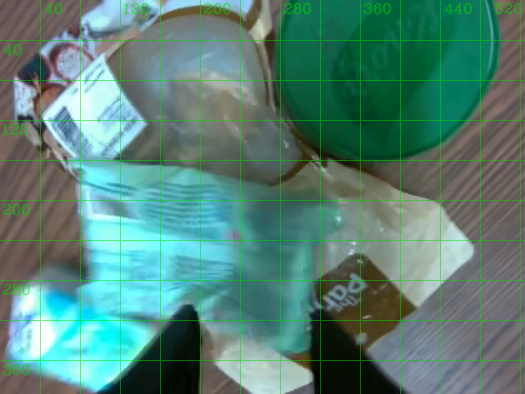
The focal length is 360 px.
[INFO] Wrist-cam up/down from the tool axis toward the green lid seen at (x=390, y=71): up
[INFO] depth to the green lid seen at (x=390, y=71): 109 mm
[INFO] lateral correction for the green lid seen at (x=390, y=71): right
